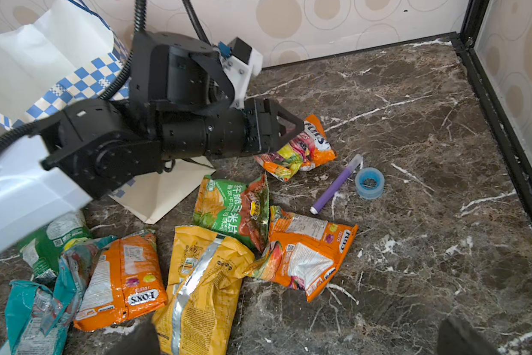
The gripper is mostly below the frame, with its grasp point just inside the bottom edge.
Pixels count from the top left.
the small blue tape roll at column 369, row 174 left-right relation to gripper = right
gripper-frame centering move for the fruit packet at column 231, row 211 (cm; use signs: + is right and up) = -11.8, -18.6
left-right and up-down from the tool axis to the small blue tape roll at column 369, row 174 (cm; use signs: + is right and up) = 11.7, -14.3
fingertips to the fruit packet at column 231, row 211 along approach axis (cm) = 34.3
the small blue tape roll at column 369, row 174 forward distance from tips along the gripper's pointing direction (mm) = 390
